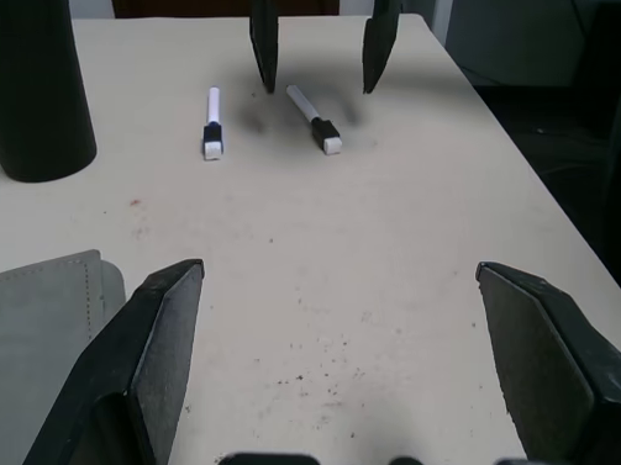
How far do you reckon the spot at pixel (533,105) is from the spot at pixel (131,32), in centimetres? About 196.1 centimetres apart.
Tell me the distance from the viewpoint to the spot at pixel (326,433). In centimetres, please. Roughly 17.0 centimetres.
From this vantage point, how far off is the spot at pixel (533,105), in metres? Roughly 2.092 metres.
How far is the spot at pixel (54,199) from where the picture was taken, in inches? 11.1 inches or so.
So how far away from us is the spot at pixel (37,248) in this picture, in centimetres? Estimated at 24.6 centimetres.
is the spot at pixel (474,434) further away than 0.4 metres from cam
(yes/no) no
